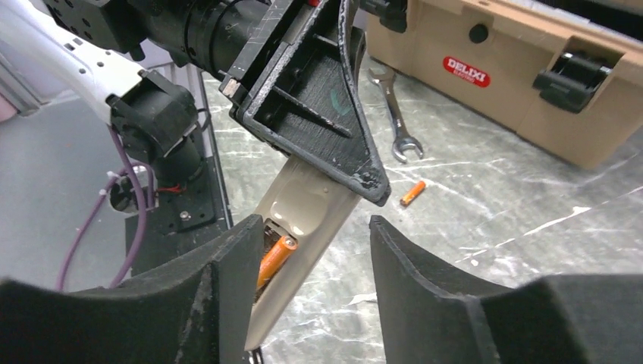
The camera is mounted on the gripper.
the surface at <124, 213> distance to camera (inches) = 17.3
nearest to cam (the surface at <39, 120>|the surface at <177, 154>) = surface at <177, 154>
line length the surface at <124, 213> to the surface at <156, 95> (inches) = 7.0
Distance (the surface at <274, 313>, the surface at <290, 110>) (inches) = 4.7
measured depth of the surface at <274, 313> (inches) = 7.6
